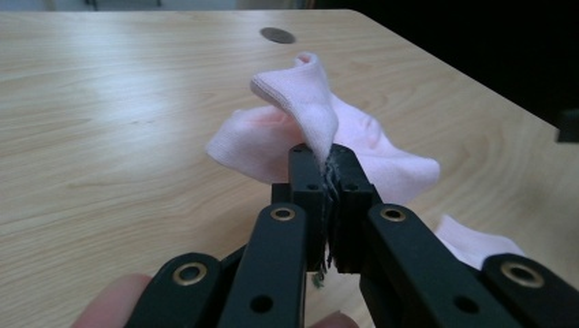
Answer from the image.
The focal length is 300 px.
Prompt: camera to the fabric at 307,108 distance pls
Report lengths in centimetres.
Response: 11.0 cm

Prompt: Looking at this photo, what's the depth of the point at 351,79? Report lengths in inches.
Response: 13.9 in

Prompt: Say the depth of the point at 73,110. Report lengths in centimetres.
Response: 21.1 cm

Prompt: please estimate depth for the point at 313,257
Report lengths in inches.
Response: 3.3 in

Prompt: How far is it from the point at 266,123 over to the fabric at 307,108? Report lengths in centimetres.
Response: 2.5 cm

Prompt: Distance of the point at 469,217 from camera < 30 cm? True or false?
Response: true

